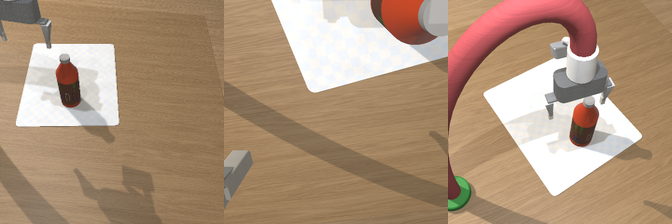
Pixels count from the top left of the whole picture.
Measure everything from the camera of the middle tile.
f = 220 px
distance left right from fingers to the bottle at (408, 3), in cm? Roughly 4.4 cm right.
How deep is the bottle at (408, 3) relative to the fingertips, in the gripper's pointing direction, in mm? 110 mm along the approach axis.
